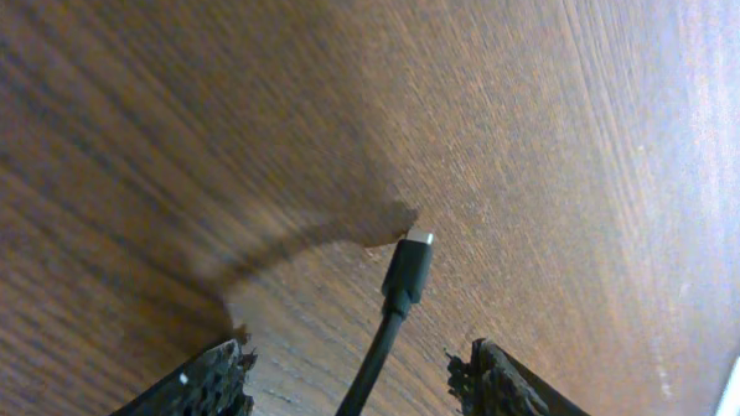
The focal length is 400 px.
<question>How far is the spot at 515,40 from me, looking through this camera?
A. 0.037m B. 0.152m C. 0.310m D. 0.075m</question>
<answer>B</answer>
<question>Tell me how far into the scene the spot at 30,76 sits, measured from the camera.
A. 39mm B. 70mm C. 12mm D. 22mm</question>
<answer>B</answer>
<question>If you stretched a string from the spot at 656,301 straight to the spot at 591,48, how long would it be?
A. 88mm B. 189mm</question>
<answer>B</answer>
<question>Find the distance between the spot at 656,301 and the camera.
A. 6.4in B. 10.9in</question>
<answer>B</answer>
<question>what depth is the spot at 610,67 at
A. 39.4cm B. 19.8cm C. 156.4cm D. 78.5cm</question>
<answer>B</answer>
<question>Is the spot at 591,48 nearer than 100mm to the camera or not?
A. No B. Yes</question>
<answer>A</answer>
